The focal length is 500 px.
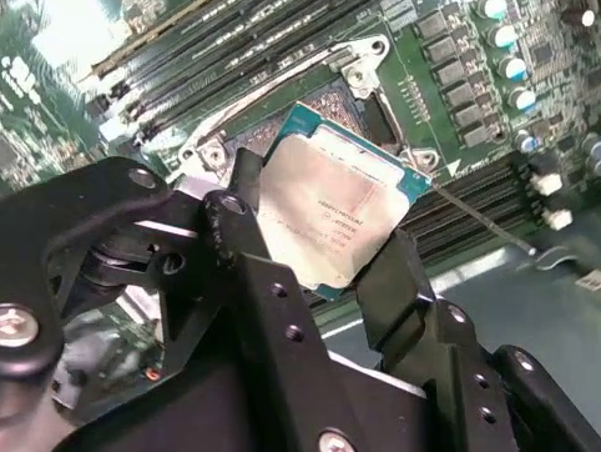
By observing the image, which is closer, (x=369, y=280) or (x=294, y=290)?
(x=294, y=290)

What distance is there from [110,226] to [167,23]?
0.132 m

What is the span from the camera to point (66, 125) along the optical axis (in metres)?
0.217

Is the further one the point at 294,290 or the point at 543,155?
the point at 543,155

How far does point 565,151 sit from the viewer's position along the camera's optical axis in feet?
0.753

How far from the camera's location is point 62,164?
226mm

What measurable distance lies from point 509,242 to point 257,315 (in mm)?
205

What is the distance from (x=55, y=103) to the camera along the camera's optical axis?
0.695ft

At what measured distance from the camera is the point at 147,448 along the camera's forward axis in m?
0.059

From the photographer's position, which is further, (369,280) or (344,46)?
(344,46)

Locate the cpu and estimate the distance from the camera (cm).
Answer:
(338, 212), 14.7 cm

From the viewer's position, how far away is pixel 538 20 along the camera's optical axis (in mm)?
202

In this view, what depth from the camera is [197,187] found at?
0.127 m

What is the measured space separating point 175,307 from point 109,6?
143 mm

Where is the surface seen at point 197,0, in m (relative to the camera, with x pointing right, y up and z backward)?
(-0.040, 0.088, -0.193)

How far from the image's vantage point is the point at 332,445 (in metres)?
0.064

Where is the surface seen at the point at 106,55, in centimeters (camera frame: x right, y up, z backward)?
(-8.0, 7.0, -20.2)

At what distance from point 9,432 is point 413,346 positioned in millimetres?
89
